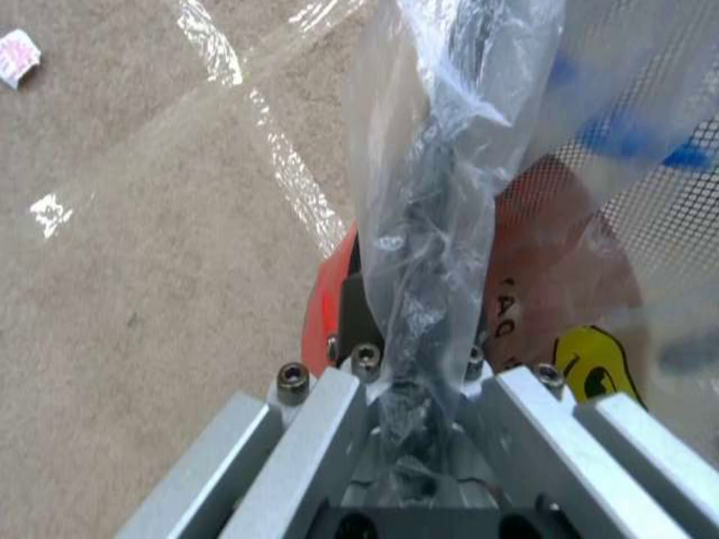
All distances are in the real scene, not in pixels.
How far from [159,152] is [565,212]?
1.486 feet

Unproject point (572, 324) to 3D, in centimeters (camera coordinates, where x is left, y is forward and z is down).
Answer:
(-12.2, 20.8, 2.3)

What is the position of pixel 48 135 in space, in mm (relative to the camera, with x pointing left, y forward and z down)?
(371, 432, -121)

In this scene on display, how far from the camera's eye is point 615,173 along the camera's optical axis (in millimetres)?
179

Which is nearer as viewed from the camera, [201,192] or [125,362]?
[125,362]

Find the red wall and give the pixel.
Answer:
[326, 299]

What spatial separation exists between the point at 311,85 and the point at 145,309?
0.308 metres

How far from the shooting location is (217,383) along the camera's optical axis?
0.419m

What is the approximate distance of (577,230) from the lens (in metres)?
0.200

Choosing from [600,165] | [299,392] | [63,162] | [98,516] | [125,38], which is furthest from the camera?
[125,38]

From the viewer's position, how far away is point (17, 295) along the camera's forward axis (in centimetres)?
39.4

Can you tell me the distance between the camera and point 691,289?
180 mm

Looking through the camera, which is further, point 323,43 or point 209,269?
point 323,43

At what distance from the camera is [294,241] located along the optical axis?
0.472m

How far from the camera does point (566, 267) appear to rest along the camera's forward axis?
0.675ft

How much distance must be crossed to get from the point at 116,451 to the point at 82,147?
10.68 inches

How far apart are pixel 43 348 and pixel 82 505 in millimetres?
131

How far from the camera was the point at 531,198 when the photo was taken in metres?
0.194
